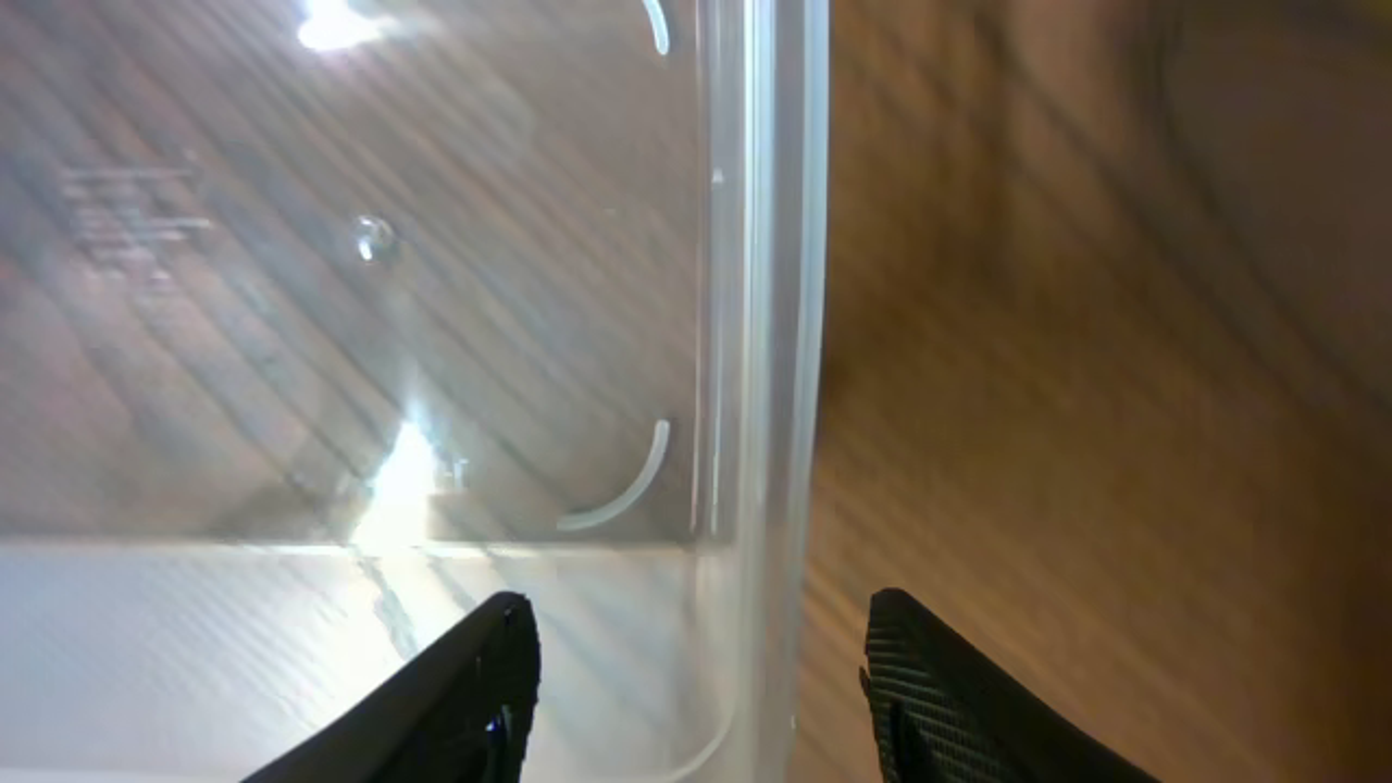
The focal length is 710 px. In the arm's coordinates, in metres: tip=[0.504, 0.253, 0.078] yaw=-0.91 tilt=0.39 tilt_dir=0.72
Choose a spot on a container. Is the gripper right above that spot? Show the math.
Container: pixel (414, 229)
Spot straight below the gripper: (699, 513)
Error right in the picture ≈ -0.072 m
Error up in the picture ≈ 0.072 m
Picture right, in the arm's axes = (cos(yaw), sin(yaw)) = (cos(-0.91), sin(-0.91)) = (0.614, -0.790)
Picture up, in the arm's axes = (-sin(yaw), cos(yaw)) = (0.790, 0.614)
Move = error right × picture right + error up × picture up = -0.072 × (0.614, -0.790) + 0.072 × (0.790, 0.614) = (0.013, 0.101) m
New position = tip + move = (0.504, 0.253) + (0.013, 0.101) = (0.517, 0.354) m
Distance to move = √(0.013² + 0.101²) = 0.102 m
Lined up (within 0.02 m)? 0.102 ≥ 0.02, so no
